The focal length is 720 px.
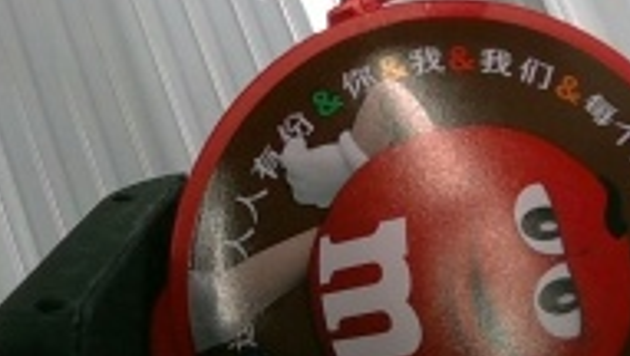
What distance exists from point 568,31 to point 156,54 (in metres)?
0.11

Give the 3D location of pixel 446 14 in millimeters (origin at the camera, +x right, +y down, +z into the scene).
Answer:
(13, -16, 70)

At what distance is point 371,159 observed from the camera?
6.8 cm

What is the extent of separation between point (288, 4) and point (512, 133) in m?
0.11

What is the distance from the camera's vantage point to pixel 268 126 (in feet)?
0.23

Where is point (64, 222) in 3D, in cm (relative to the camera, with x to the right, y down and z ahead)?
(-5.2, 0.9, 15.6)

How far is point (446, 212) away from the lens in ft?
0.22

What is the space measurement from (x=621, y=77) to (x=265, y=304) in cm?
4.1

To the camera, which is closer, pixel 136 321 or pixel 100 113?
pixel 136 321

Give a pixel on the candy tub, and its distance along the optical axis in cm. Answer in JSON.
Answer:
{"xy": [450, 288], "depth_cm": 6.6}

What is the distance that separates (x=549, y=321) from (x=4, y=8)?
0.468 feet

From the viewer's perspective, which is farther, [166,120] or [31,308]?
[166,120]

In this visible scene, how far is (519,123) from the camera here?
2.68 inches

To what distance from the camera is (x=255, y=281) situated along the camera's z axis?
68mm

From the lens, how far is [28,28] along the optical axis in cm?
16.3

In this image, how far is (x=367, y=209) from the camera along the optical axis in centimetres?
6.7

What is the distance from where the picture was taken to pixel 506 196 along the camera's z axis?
6.7cm
